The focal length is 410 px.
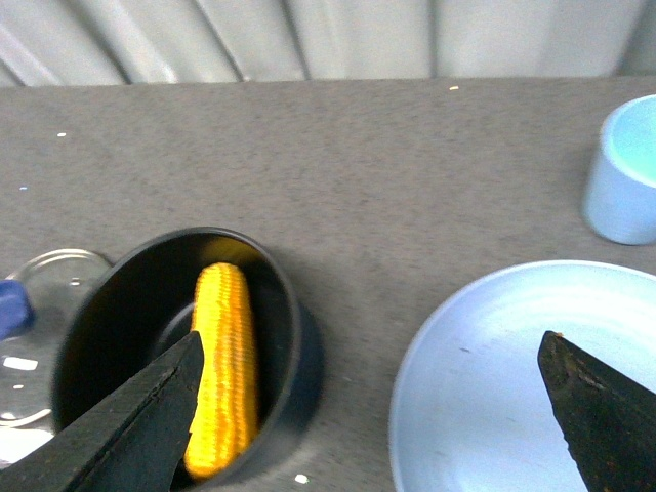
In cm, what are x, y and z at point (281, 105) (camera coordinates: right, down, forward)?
(-5.4, -16.7, 46.7)

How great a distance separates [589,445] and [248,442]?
213 mm

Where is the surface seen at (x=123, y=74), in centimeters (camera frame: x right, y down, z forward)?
(-28.9, -24.9, 57.0)

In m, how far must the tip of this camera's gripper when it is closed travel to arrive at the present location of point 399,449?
0.180

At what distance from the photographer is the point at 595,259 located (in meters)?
0.298

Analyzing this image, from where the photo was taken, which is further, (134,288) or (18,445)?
(18,445)

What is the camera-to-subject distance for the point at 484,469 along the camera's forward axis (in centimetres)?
24.9

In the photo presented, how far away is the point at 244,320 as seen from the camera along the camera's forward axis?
11.96 inches

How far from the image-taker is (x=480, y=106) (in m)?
0.396

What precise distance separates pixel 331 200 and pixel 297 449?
21.4 cm

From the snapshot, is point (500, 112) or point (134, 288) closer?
point (134, 288)

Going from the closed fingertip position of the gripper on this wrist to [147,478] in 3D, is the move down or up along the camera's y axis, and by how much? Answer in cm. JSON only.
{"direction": "down", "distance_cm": 2.1}

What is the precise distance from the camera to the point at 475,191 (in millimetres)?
351

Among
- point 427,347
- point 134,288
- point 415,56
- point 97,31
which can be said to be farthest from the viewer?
point 97,31

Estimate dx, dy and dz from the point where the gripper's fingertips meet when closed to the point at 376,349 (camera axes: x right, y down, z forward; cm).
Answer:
(2.8, 5.1, 20.7)

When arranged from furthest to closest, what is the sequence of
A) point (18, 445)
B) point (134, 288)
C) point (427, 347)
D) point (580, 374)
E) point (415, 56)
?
point (415, 56), point (18, 445), point (134, 288), point (427, 347), point (580, 374)

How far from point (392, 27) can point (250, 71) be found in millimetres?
181

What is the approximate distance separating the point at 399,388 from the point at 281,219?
0.197 m

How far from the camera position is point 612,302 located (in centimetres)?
26.7

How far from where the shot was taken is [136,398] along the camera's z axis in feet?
0.247

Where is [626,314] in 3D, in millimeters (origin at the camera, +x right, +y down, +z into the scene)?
(195, 41, 264)

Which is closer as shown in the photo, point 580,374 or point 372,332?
point 580,374

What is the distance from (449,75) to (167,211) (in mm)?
333

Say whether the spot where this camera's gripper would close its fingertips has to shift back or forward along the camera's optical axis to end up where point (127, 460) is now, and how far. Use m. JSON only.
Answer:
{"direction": "back", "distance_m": 0.030}

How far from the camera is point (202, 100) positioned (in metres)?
0.508

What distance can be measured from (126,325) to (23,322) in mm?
118

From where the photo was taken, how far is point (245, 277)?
337 mm
